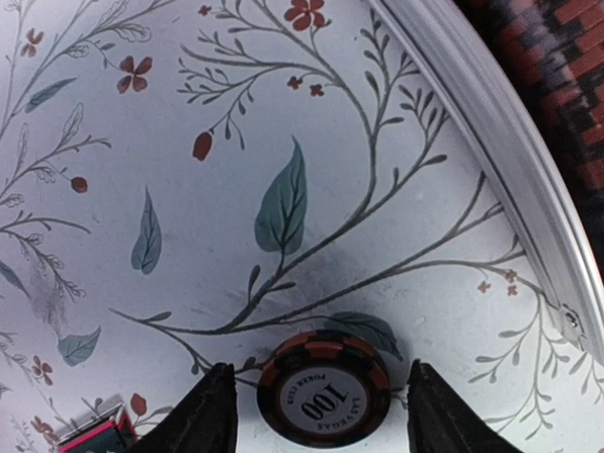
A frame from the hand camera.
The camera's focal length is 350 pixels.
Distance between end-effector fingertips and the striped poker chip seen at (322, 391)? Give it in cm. 0.4 cm
